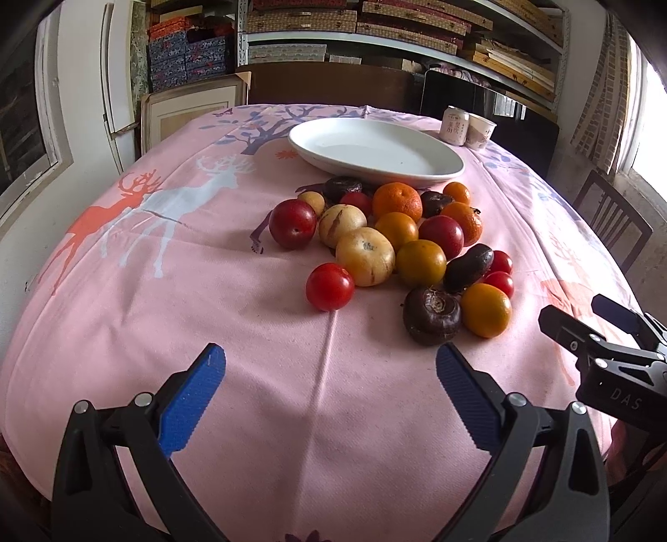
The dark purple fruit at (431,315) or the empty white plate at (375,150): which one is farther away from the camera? the empty white plate
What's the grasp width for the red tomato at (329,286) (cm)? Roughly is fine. Around 3 cm, I'd say.
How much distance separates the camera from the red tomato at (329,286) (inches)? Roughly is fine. 6 in.
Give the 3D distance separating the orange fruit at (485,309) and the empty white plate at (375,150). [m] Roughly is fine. Straight line: 0.32 m.
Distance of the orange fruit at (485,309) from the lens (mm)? That's 146 mm.
